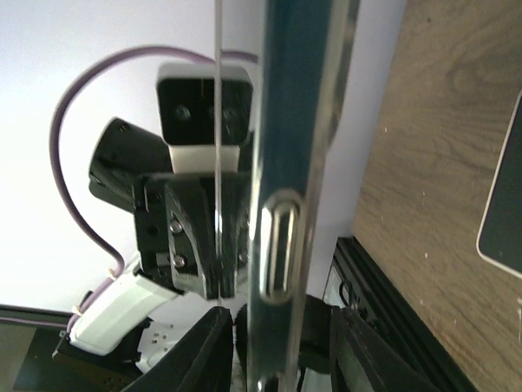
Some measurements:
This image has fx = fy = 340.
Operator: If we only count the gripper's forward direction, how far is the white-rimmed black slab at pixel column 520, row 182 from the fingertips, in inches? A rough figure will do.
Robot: around 7 inches
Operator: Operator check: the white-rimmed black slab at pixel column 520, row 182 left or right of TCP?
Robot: right
